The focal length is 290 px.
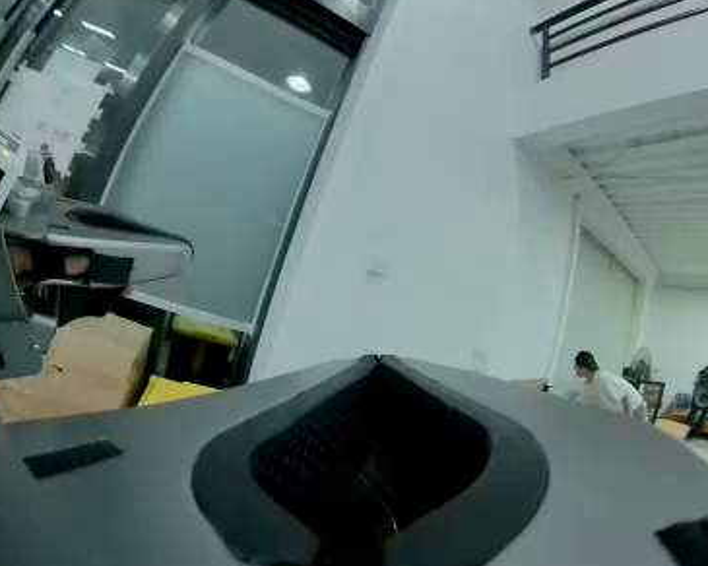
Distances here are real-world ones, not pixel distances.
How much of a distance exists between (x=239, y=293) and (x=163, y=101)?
100.9 centimetres

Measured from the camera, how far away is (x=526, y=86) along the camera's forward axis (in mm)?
1743

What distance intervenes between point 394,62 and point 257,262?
4.137 feet

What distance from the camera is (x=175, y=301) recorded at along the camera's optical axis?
1.311 m

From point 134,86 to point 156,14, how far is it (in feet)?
1.439

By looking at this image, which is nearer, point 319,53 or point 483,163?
point 319,53

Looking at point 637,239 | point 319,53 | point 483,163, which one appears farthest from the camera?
point 637,239

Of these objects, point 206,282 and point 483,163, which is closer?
point 206,282

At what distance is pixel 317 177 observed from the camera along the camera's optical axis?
4.379 feet

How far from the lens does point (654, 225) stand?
2.486 m

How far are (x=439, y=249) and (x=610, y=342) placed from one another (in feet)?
12.437

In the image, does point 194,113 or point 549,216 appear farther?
point 549,216

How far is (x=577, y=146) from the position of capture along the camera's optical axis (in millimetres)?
1838

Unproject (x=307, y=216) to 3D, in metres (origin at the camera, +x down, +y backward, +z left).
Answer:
(-0.297, -1.292, 0.214)

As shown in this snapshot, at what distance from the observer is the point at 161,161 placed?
1167 mm

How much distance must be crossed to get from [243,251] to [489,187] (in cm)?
148.9

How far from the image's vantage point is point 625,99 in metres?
1.000

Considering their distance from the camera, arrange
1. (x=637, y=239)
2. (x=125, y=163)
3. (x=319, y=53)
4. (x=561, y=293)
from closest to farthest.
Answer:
(x=125, y=163) < (x=319, y=53) < (x=561, y=293) < (x=637, y=239)

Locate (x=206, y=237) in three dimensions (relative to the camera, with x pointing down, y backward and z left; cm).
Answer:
(-19.4, -131.9, 70.3)

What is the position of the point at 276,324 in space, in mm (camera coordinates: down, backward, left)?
(180, -1249, 326)

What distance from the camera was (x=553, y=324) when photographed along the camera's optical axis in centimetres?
226.0

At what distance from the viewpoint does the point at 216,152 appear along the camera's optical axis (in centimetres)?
125.9

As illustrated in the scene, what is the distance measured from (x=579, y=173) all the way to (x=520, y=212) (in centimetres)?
90.4
